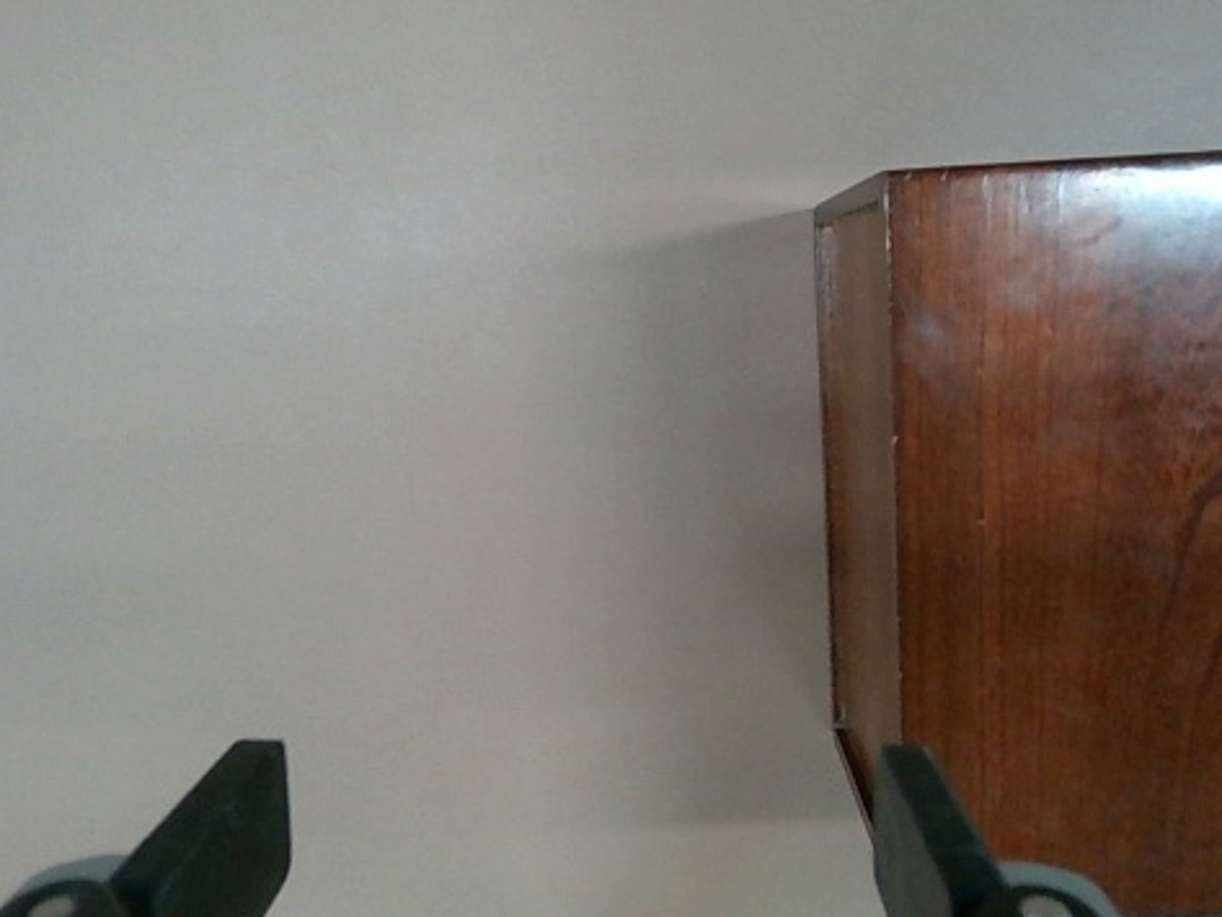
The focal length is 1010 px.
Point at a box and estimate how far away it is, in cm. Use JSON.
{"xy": [1153, 538], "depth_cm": 42.8}
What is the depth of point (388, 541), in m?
0.65
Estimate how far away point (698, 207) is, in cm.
62.0
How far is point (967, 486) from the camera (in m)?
0.43
